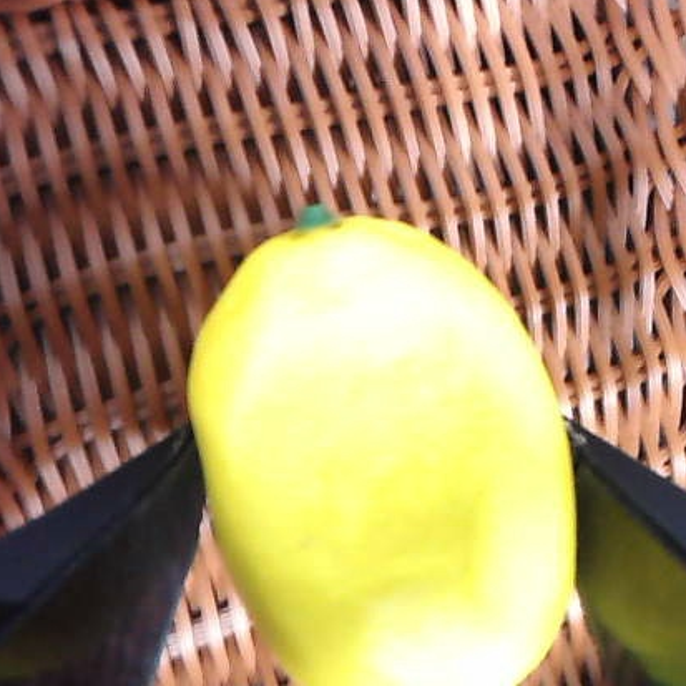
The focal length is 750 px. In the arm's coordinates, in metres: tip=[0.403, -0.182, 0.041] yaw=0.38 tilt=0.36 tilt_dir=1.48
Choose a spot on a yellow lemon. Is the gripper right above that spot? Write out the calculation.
Yellow lemon: at (382, 469)
Where the gripper would land: (379, 441)
Gap right in the image ≈ -0.005 m
Gap up in the image ≈ 0.004 m
Image right, in the arm's axes = (cos(yaw), sin(yaw)) = (cos(0.38), sin(0.38)) = (0.929, 0.371)
Image up, in the arm's axes = (-sin(yaw), cos(yaw)) = (-0.371, 0.929)
Move = gap right × image right + gap up × image up = -0.005 × (0.929, 0.371) + 0.004 × (-0.371, 0.929) = (-0.006, 0.002) m
Goal = tip + move = (0.403, -0.182) + (-0.006, 0.002) = (0.397, -0.180) m
Distance to move = √((-0.006)² + 0.002²) = 0.006 m
Lined up (within 0.02 m)? 0.006 < 0.02, so yes
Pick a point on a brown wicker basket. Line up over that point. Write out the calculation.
Brown wicker basket: at (582, 140)
Where the gripper would land: (379, 441)
Gap right in the image ≈ 0.046 m
Gap up in the image ≈ 0.057 m
Image right, in the arm's axes = (cos(yaw), sin(yaw)) = (cos(0.38), sin(0.38)) = (0.929, 0.371)
Image up, in the arm's axes = (-sin(yaw), cos(yaw)) = (-0.371, 0.929)
Move = gap right × image right + gap up × image up = 0.046 × (0.929, 0.371) + 0.057 × (-0.371, 0.929) = (0.022, 0.070) m
Goal = tip + move = (0.403, -0.182) + (0.022, 0.070) = (0.425, -0.112) m
Distance to move = √(0.022² + 0.070²) = 0.073 m
Lined up to begin with (within 0.02 m)? 0.073 ≥ 0.02, so no
